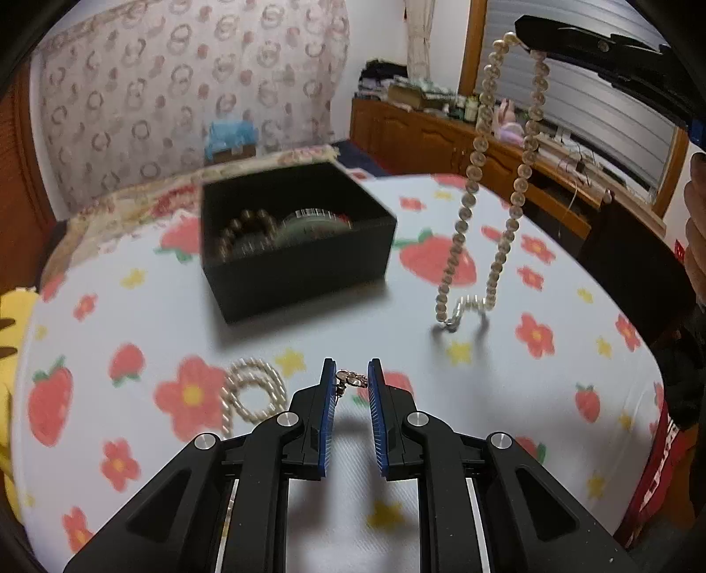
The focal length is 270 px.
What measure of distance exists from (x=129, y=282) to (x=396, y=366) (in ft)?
0.81

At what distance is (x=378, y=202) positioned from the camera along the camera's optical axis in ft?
0.62

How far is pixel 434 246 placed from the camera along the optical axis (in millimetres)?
257

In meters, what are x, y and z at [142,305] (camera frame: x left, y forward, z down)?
(0.176, 0.177, 0.005)

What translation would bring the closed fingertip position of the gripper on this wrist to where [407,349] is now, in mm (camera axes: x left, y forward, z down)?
(-37, 45, -2)

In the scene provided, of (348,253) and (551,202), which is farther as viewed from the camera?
(551,202)

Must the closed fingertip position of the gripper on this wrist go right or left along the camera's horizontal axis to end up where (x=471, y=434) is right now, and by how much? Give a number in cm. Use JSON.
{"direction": "right", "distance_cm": 7.1}

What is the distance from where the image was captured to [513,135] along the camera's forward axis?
101.2 cm

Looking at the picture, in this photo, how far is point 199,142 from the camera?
1457mm

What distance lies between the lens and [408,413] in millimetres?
79

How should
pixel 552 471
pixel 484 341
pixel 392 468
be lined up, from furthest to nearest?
1. pixel 484 341
2. pixel 552 471
3. pixel 392 468

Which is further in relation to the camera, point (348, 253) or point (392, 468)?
point (348, 253)

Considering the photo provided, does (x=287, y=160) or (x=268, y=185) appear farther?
(x=287, y=160)

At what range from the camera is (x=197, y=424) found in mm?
127

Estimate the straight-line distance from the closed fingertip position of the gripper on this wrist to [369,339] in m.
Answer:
0.05

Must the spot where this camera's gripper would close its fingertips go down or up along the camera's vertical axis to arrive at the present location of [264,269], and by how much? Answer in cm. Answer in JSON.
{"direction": "up", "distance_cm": 5.3}

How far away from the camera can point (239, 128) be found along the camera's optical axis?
151.0cm

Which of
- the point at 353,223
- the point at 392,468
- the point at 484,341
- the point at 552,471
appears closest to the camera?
the point at 392,468

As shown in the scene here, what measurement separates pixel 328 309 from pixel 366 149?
212.2cm

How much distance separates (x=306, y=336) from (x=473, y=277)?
158mm

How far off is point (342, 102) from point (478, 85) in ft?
3.55

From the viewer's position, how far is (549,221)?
100.3 cm

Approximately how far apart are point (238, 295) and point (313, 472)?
125mm

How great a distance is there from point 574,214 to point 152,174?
97.61 inches

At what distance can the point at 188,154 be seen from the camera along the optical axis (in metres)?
1.47

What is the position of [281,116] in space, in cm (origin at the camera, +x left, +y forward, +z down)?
(52.3, 161.9, -135.8)

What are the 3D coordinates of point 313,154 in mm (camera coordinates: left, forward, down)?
(196, 1198, -724)
